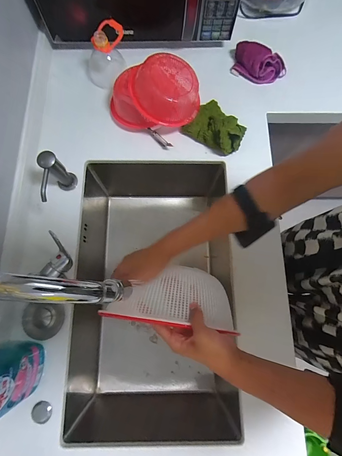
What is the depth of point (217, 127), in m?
0.570
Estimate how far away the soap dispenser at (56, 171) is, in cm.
53.6
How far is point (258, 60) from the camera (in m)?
0.642
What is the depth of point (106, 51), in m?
0.580
